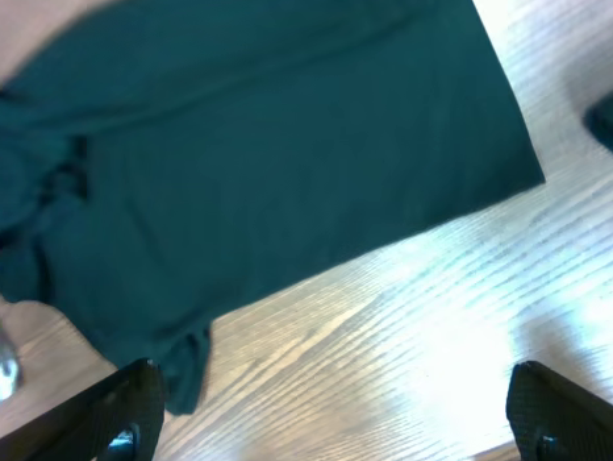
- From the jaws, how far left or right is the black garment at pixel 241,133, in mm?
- left: 88 millimetres
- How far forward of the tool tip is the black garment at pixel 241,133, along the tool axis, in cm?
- approx. 31.4 centimetres
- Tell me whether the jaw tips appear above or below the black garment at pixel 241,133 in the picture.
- below
